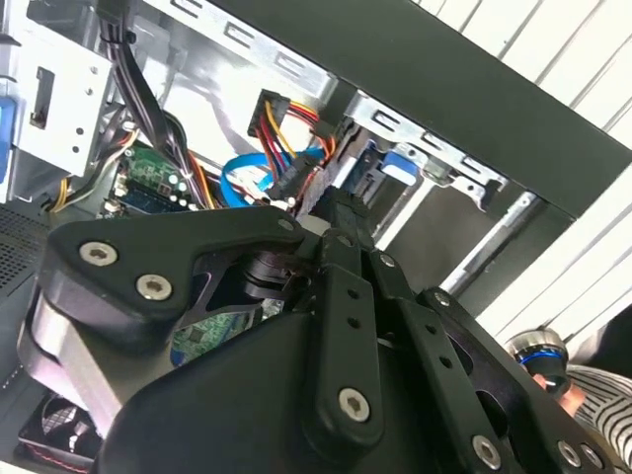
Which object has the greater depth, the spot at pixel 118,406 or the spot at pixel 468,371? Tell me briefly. The spot at pixel 468,371 is deeper.
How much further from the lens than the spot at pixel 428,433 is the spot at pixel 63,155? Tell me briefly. Estimated 11.4cm.
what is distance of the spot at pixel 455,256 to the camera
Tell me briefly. 22.9cm from the camera.
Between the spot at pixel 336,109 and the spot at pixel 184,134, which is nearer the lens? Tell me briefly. The spot at pixel 336,109 is closer to the camera.
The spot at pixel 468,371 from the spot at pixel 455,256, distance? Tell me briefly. Just about 13.4cm.
